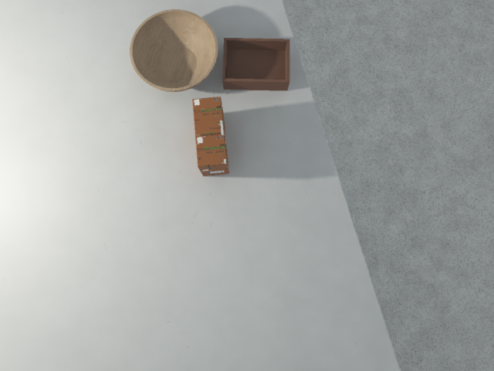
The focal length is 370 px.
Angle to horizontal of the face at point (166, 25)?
About 53 deg
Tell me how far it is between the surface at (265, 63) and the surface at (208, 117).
About 18 cm
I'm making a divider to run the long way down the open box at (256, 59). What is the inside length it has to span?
About 11 cm
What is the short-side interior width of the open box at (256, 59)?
About 7 cm
